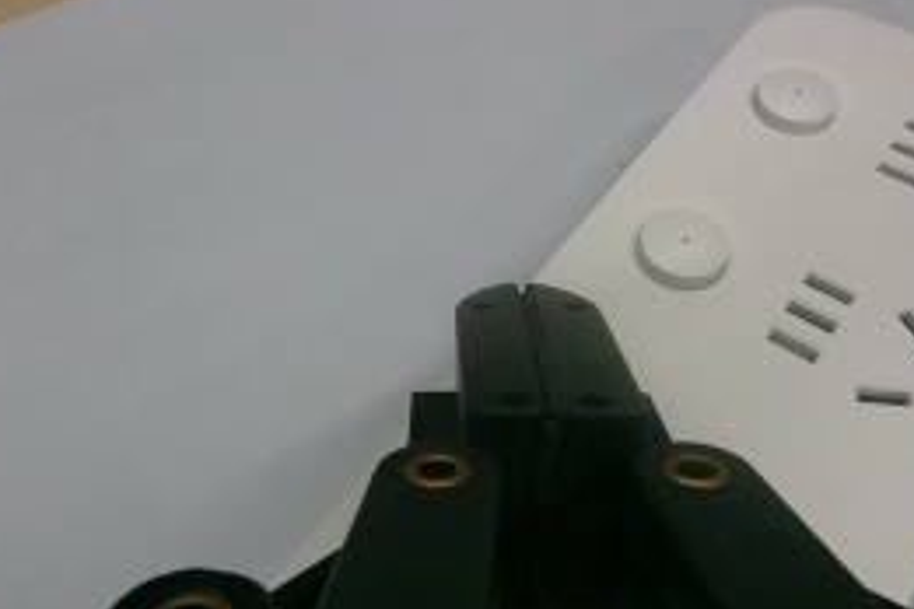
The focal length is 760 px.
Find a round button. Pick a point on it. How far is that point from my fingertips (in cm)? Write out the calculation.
Where the fingertips would meet: at (503, 359), depth ≈ 10.8 cm
Round button: at (796, 103), depth ≈ 13.5 cm
Ahead = object depth - fingertip depth = 13.5 - 10.8 = 2.7 cm
Right of the fingertips ≈ 5.4 cm
Down from the fingertips ≈ -4.7 cm
Straight-line distance = √(ahead² + right² + down²) = √(2.7² + 5.4² + (-4.7)²) = 7.7 cm
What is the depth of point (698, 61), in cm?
19.5
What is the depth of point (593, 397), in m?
0.08
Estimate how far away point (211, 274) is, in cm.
16.4
